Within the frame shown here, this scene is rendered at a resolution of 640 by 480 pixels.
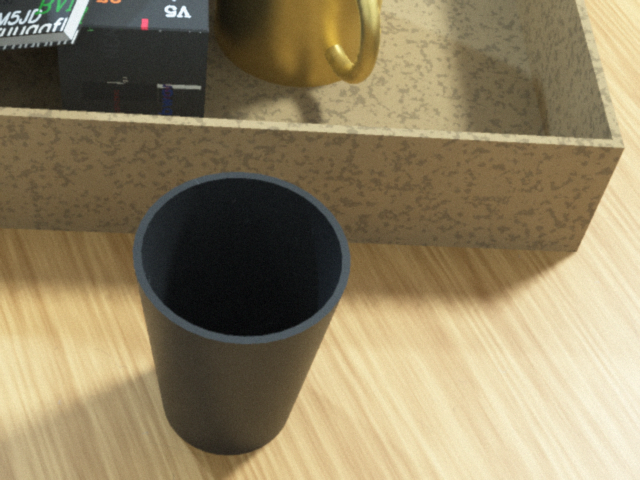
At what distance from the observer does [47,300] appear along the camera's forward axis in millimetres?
524

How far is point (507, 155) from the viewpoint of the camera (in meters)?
0.521

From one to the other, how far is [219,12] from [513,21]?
0.573 feet

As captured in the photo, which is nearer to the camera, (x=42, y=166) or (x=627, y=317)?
(x=42, y=166)

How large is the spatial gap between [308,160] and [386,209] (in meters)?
0.050

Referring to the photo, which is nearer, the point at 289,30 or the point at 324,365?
the point at 324,365

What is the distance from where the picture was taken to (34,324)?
515 millimetres

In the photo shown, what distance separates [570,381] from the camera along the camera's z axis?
20.83 inches

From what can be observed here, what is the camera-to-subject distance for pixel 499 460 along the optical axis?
0.499m

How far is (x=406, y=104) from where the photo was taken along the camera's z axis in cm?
62.5

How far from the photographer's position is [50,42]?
20.07 inches

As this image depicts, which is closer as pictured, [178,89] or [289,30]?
[178,89]

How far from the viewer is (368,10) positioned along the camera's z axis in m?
0.554

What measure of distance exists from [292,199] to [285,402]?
8.0cm

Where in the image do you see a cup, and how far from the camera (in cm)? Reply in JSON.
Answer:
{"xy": [242, 286], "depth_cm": 48.9}

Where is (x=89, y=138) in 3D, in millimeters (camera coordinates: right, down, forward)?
(-98, -43, 502)

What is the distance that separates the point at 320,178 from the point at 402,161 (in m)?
0.038

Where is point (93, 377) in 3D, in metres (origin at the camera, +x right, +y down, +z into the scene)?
(-0.097, 0.059, 0.502)
